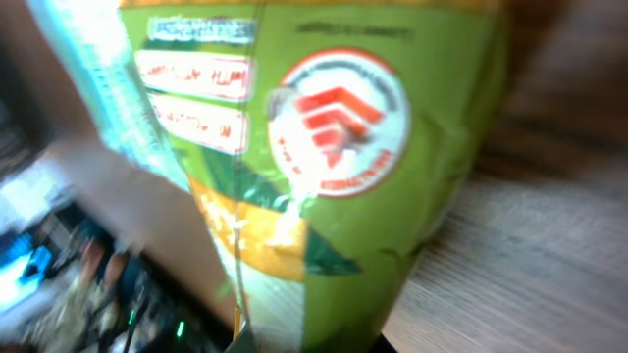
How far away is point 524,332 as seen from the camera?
0.341 feet

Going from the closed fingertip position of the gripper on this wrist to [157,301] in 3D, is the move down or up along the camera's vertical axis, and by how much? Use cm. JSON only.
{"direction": "down", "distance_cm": 12.7}

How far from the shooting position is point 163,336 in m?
0.36

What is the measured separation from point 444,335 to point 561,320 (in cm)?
4.9

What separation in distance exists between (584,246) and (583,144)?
0.03 meters

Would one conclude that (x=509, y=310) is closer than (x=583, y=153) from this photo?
No

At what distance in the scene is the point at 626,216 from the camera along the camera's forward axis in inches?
2.76

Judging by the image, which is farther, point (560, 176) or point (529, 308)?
point (529, 308)

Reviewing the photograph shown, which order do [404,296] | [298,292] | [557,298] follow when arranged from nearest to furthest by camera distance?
[298,292], [557,298], [404,296]

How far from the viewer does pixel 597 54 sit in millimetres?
60

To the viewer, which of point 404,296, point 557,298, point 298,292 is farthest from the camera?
point 404,296

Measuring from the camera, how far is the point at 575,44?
6.1 centimetres

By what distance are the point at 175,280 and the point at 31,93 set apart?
0.29m

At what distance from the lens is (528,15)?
0.06 meters

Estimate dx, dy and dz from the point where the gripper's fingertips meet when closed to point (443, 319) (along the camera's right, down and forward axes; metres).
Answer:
(0.053, 0.023, 0.031)

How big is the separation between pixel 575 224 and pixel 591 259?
0.42 inches

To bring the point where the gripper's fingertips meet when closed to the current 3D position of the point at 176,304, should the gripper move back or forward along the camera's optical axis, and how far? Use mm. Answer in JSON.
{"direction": "forward", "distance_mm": 297}

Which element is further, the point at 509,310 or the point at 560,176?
the point at 509,310

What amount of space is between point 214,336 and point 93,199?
310mm

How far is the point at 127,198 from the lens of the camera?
35.6 centimetres

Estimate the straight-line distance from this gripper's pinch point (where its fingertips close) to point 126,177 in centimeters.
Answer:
28.8

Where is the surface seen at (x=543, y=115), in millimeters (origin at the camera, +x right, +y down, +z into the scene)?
(52, -13, 70)

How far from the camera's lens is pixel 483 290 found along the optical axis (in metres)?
0.11

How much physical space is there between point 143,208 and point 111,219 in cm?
20.9

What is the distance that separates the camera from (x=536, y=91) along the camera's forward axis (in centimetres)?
6.9

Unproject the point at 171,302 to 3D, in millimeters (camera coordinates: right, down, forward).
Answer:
(-175, 159, 395)

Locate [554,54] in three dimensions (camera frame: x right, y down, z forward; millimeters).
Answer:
(49, -24, 64)
